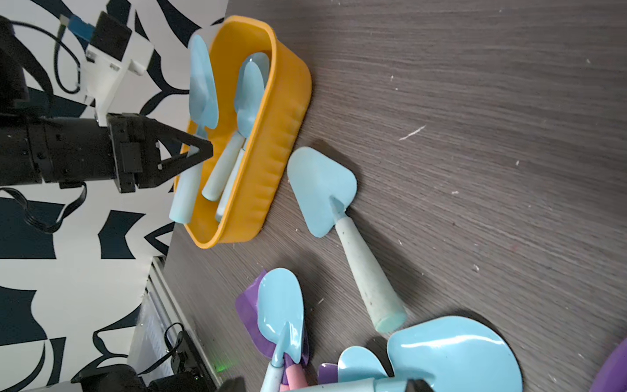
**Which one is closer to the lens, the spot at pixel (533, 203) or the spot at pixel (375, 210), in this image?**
The spot at pixel (533, 203).

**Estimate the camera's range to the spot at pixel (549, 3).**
Approximately 0.192 metres.

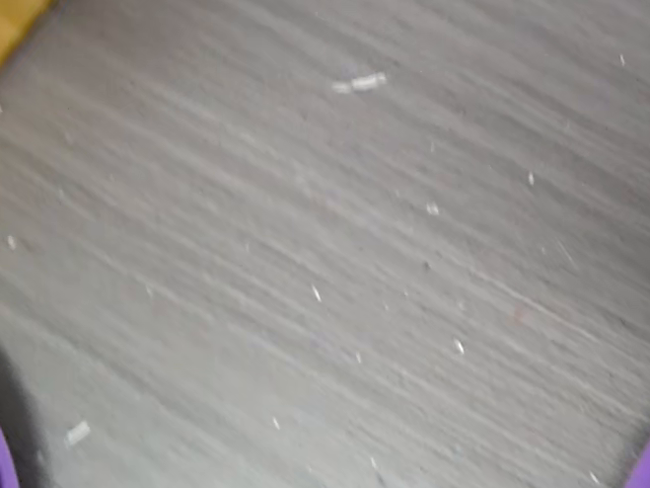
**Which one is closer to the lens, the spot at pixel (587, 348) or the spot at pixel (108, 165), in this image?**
The spot at pixel (587, 348).

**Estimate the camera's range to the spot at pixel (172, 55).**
Approximately 0.315 metres.

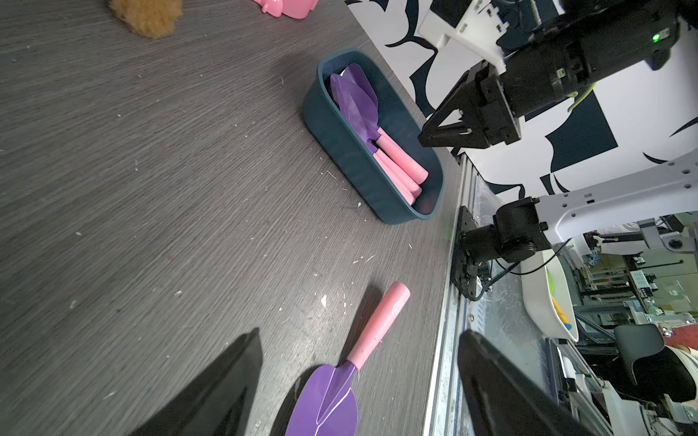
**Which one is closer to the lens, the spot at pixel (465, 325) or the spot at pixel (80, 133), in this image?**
The spot at pixel (80, 133).

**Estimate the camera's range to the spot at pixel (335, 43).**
Approximately 0.455 metres.

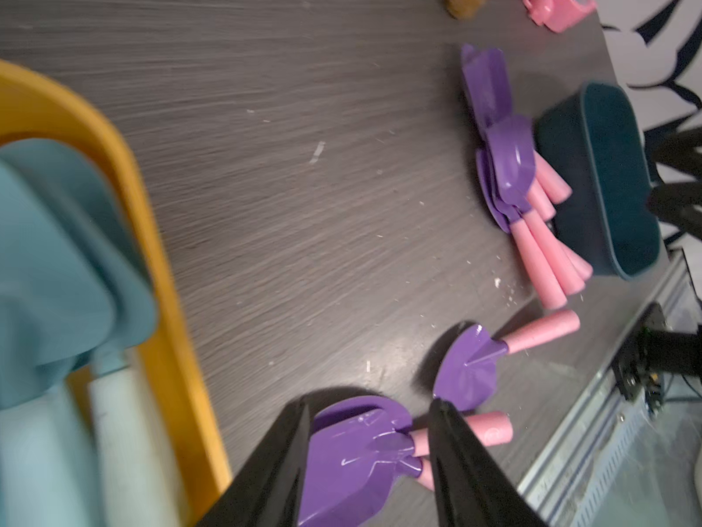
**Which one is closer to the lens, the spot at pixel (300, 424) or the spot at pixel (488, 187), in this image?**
The spot at pixel (300, 424).

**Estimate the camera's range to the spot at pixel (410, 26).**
Approximately 0.305 metres.

